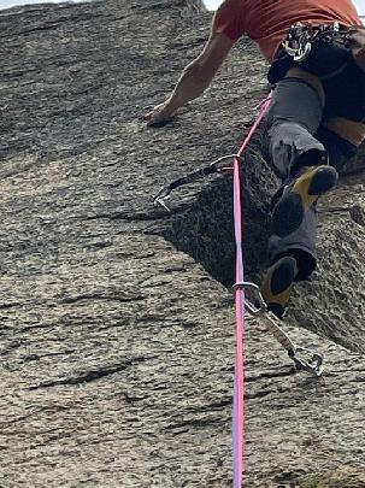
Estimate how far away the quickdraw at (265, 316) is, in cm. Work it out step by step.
Opposite edges: (236, 282), (321, 375)
True size ≈ 39.7 cm
Size in pixels = √((321 - 236)² + (375 - 282)²) = 126 px
Focal length ≈ 1260 px
Depth = focal length · true size / size in pixels = 1260 · 39.7 / 126 = 397.0 cm
